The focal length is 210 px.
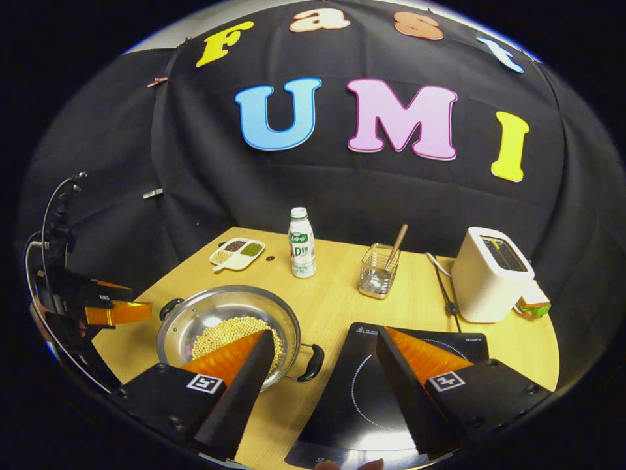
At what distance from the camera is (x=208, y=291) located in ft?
1.27

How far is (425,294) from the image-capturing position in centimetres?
46.8

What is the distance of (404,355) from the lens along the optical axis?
0.10 m

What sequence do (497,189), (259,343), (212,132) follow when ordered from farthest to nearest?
(212,132)
(497,189)
(259,343)

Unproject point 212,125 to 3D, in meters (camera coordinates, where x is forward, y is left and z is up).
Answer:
(0.676, 0.418, 0.505)

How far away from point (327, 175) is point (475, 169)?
0.57 meters

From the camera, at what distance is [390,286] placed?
482mm

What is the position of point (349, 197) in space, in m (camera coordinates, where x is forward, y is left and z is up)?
(0.766, -0.137, 0.160)

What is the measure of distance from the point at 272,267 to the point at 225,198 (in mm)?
428

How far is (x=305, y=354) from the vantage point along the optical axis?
1.116ft

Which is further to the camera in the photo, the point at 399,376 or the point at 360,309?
the point at 360,309

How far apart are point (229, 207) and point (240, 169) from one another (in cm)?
19.2

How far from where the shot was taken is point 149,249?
85.1 centimetres

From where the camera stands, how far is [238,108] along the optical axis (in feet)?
2.09

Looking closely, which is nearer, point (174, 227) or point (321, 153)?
point (321, 153)

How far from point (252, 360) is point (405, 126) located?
0.78m

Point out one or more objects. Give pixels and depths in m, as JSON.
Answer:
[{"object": "cooktop", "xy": [363, 385], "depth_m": 0.232}]

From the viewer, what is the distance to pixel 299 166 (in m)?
0.76
